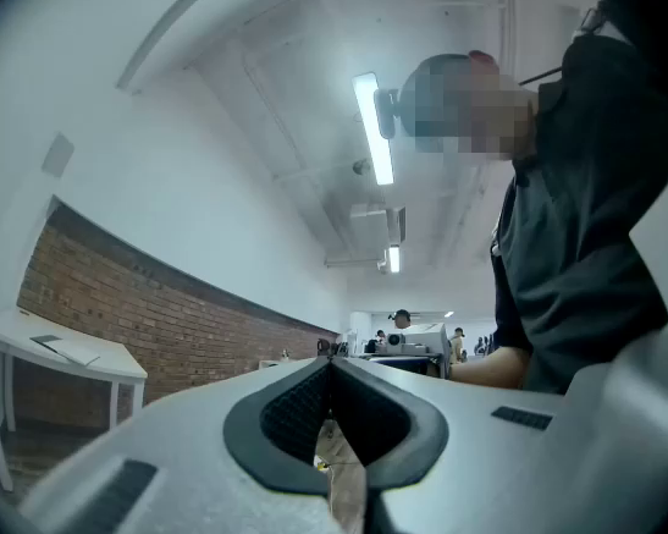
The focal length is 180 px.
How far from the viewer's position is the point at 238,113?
1.553 meters

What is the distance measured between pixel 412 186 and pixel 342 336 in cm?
407.2

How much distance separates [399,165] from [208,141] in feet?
7.845

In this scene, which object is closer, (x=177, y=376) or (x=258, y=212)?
(x=177, y=376)

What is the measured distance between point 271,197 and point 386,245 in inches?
82.20

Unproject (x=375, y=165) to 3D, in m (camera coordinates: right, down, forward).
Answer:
(0.467, -1.128, 1.882)

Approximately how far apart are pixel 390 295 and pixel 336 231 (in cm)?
239.7

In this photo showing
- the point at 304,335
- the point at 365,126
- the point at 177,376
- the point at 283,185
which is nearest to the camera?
the point at 177,376

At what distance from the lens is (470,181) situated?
2.431 m

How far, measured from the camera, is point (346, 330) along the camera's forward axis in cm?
497.7

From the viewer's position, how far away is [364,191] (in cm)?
264.4

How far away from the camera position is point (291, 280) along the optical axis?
279.5cm

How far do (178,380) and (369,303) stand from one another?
4.374m

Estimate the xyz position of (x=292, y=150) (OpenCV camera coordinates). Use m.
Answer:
(-0.512, -1.467, 2.065)

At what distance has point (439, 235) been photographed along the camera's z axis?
12.110 ft

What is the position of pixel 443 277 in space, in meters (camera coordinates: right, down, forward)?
(2.959, 0.292, 4.568)

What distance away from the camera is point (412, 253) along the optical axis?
4393 mm

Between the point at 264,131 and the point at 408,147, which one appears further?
the point at 408,147

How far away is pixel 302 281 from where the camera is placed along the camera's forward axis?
10.230ft

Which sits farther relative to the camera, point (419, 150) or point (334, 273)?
point (334, 273)

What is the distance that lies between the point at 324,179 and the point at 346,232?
4.252 feet

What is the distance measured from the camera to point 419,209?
3098mm

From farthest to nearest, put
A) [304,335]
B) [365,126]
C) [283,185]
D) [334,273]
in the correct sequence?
1. [334,273]
2. [304,335]
3. [283,185]
4. [365,126]
